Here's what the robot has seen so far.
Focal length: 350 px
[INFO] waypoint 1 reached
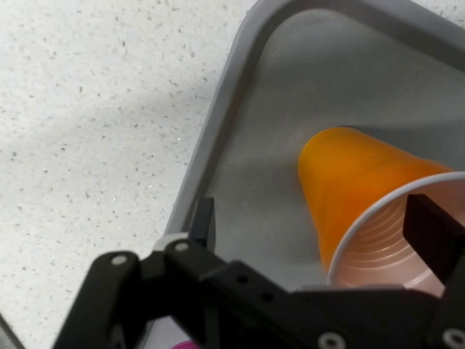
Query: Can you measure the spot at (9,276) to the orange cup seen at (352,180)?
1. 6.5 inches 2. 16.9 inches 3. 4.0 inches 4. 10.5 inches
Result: 4. 10.5 inches
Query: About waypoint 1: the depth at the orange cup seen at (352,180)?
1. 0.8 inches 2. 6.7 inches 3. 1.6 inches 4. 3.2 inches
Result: 2. 6.7 inches
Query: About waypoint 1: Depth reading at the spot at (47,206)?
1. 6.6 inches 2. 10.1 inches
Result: 2. 10.1 inches
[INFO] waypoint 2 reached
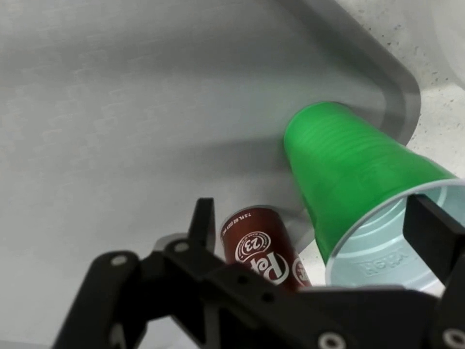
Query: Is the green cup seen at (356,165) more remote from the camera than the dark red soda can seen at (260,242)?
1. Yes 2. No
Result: 2. No
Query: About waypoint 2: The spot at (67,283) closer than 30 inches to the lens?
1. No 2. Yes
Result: 2. Yes
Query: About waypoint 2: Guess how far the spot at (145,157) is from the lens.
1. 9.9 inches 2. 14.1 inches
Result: 1. 9.9 inches
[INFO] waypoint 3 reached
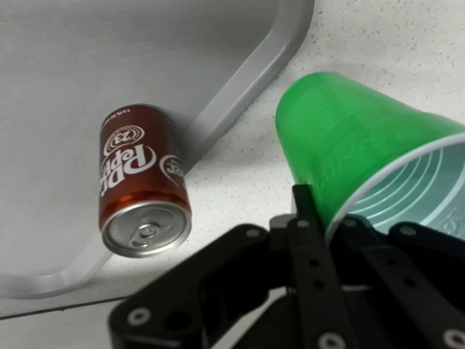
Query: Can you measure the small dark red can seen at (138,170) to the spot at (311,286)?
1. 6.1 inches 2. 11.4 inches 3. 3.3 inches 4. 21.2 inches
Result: 1. 6.1 inches
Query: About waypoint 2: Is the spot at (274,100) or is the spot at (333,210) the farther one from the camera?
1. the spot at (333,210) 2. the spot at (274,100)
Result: 2. the spot at (274,100)
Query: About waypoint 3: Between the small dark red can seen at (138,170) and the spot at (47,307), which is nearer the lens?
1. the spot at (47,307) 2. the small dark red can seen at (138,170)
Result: 2. the small dark red can seen at (138,170)
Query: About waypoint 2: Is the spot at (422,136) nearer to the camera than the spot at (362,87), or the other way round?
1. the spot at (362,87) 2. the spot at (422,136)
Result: 1. the spot at (362,87)
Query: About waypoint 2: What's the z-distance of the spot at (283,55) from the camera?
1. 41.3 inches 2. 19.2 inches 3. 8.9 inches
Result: 3. 8.9 inches
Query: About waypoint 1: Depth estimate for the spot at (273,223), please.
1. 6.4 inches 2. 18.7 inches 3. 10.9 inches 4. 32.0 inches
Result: 3. 10.9 inches
